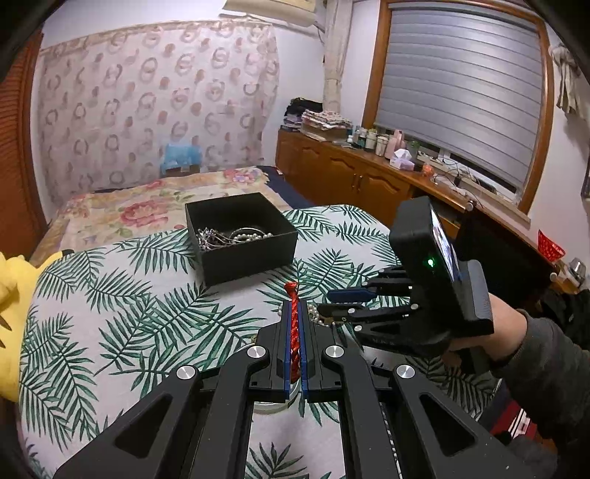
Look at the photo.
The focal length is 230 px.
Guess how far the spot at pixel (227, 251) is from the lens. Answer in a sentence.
I'd estimate 0.250 m.
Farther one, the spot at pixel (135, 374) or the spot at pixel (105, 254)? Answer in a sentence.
That would be the spot at pixel (105, 254).
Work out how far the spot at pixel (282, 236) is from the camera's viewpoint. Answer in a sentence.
I'd estimate 0.282 m.
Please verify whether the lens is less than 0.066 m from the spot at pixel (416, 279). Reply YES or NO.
NO
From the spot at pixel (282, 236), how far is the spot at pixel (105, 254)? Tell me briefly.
About 0.290 m apart.
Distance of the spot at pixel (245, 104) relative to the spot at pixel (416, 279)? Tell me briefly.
roughly 2.195 m
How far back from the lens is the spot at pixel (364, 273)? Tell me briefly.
Somewhere near 0.336 m.
